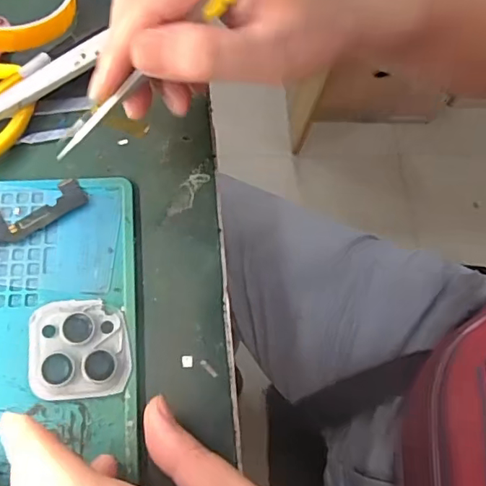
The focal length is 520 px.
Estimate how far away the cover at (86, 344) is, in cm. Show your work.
Endpoints: (28, 350), (131, 350)
Physical size ≈ 4.9 cm
Size in pixels = 131 − 28 = 103 px
Distance from the camera = focal length × physical size / size in pixels = 520 × 4.9 / 103 = 24.7 cm
